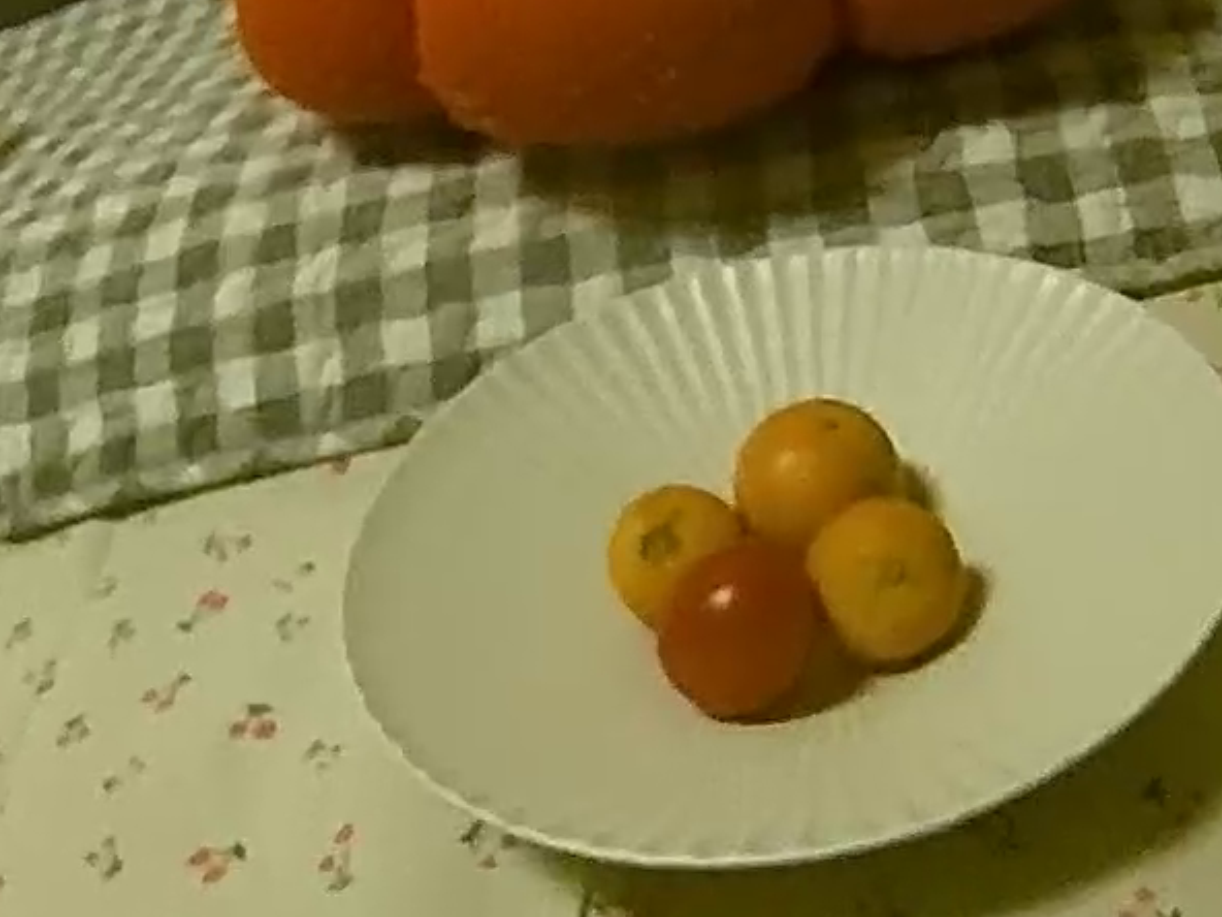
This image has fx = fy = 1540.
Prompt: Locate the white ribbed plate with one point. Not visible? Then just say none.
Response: (1095, 401)

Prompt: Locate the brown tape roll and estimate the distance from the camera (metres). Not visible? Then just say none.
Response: none

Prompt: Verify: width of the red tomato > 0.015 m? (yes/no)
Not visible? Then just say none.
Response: Yes.

